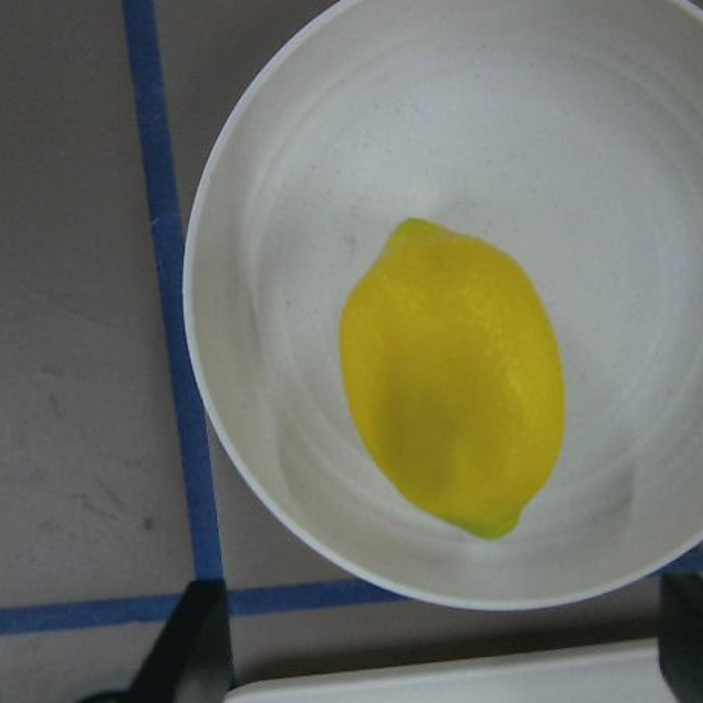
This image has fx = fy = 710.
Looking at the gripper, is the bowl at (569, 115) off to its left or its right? Right.
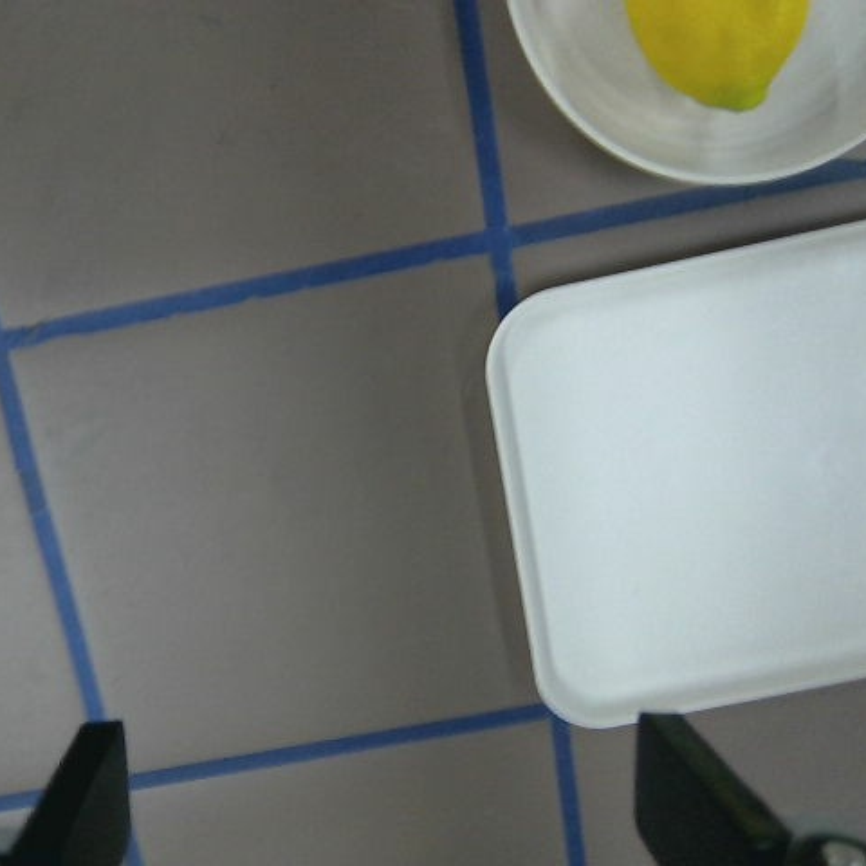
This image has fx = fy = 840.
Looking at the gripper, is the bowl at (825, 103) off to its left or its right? Right.
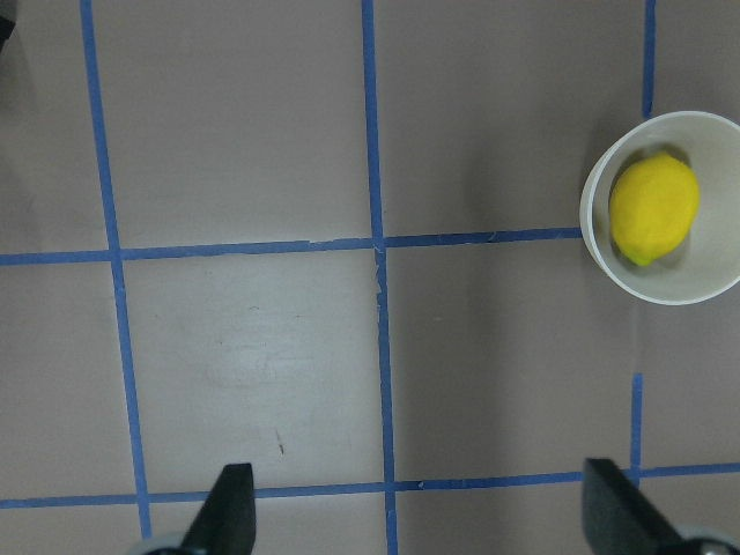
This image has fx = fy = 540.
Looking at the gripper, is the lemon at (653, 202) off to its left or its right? Right.
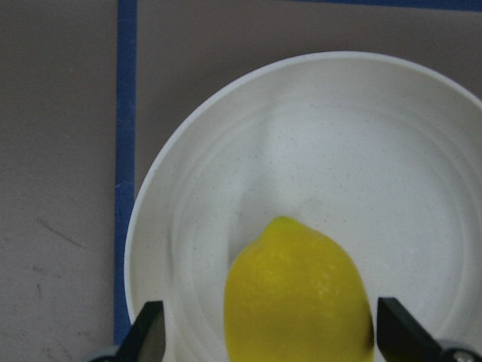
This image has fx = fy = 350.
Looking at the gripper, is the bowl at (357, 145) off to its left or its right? Right.
